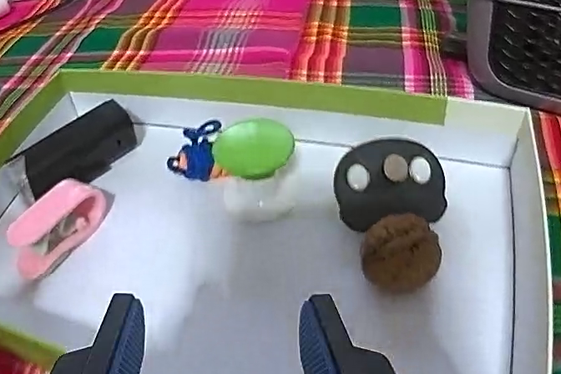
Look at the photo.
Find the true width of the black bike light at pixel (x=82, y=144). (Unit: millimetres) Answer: 30 millimetres.
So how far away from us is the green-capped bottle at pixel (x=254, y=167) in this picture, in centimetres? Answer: 19.7 centimetres.
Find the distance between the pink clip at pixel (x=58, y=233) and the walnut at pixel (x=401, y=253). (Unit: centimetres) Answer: 13.8 centimetres.
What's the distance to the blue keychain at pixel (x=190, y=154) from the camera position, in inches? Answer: 8.9 inches.
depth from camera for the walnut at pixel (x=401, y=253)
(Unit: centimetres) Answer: 16.7 centimetres.
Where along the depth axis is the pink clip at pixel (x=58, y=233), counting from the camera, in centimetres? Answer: 21.1 centimetres.
